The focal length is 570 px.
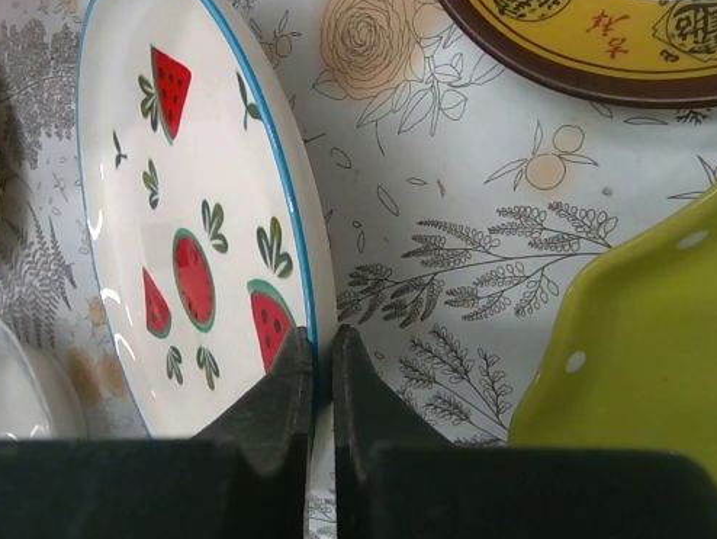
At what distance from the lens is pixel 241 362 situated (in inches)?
8.26

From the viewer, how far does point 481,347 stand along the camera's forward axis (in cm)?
19.1

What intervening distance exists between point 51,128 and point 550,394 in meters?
0.31

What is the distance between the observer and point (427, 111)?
186mm

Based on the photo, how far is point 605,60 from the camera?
0.14 m

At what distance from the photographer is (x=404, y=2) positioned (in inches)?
7.22

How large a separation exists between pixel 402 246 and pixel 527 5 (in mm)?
84

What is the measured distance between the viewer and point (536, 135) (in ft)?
0.55

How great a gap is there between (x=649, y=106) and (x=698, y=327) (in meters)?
0.06

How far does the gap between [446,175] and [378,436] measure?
122 mm

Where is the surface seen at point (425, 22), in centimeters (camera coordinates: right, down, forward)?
(2.1, -7.8, 18.0)

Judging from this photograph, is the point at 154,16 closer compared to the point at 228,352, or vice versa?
the point at 154,16

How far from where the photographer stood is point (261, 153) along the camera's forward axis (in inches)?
6.59

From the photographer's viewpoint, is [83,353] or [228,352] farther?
[83,353]

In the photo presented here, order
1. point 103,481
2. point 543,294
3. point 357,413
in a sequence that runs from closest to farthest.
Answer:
point 103,481, point 357,413, point 543,294

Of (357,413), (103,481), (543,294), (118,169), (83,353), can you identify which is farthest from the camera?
(83,353)

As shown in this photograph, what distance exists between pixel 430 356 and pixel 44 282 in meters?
0.29

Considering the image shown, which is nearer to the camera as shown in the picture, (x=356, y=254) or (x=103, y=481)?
(x=103, y=481)

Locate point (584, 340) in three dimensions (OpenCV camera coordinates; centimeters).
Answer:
(5.9, 1.9, 15.2)

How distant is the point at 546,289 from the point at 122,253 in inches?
7.39

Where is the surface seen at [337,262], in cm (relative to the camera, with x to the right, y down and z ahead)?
(-0.8, -0.3, 21.9)

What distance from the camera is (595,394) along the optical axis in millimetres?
160

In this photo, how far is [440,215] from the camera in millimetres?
191
